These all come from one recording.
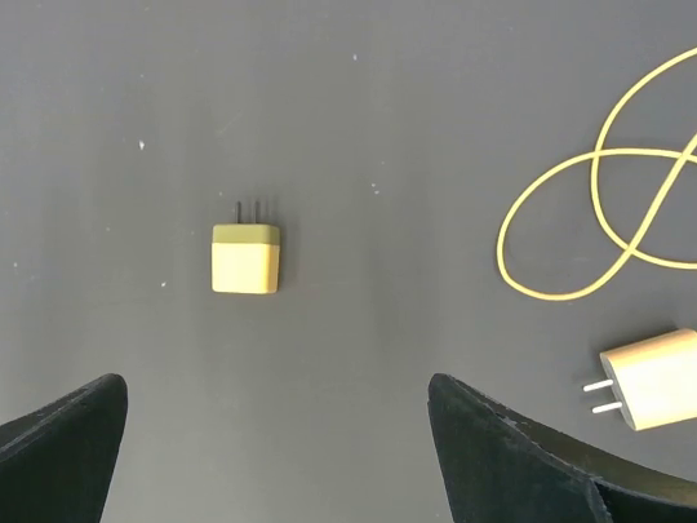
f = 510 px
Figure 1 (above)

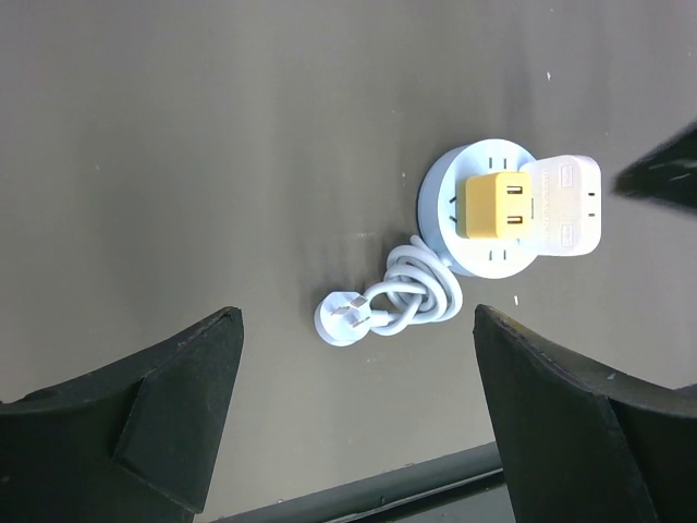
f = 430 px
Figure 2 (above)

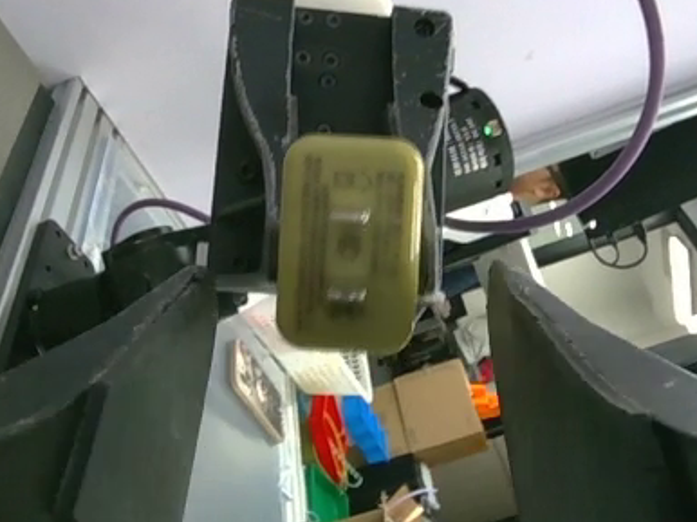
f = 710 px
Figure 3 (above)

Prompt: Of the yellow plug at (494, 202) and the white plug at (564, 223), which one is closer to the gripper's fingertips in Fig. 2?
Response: The yellow plug

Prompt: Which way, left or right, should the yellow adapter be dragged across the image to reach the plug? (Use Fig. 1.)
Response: Right

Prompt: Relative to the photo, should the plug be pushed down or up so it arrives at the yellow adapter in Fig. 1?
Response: Up

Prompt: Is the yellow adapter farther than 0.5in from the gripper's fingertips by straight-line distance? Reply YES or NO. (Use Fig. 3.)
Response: YES

